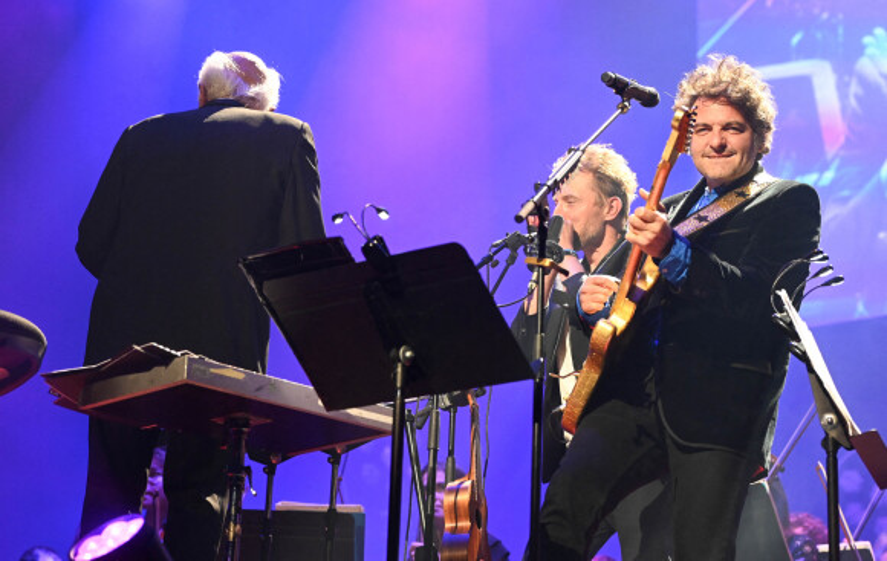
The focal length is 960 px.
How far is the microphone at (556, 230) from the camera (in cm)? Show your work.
Opposite edges: (558, 215), (554, 241)
Physical span across the line of sight ≈ 13.9 cm
Span in the image = √((558 − 554)² + (241 − 215)²) = 26 px
Depth = focal length × physical span ÷ span in the image = 960 × 13.9 ÷ 26 = 513.2 cm
